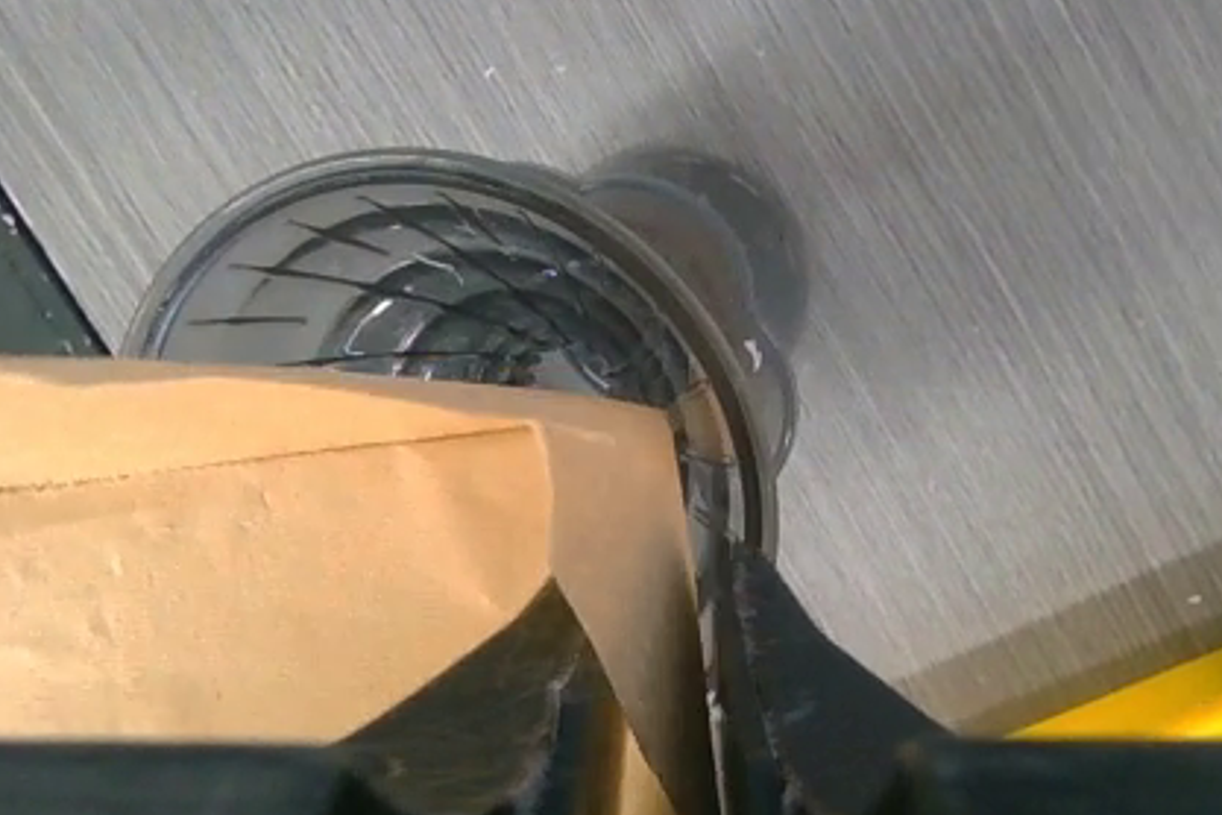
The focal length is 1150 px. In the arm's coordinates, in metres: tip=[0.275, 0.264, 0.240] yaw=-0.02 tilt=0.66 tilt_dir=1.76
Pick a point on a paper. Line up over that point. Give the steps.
Paper: at (153, 549)
Spot straight below the gripper: (668, 556)
Offset right in the image ≈ -0.054 m
Offset up in the image ≈ 0.007 m
Image right, in the arm's axes = (cos(yaw), sin(yaw)) = (cos(-0.02), sin(-0.02)) = (1.000, -0.020)
Image up, in the arm's axes = (-sin(yaw), cos(yaw)) = (0.020, 1.000)
Move = offset right × image right + offset up × image up = -0.054 × (1.000, -0.020) + 0.007 × (0.020, 1.000) = (-0.054, 0.008) m
New position = tip + move = (0.275, 0.264) + (-0.054, 0.008) = (0.221, 0.272) m
Length of the move = √((-0.054)² + 0.008²) = 0.055 m
Lined up before moving (within 0.02 m)? 0.055 ≥ 0.02, so no
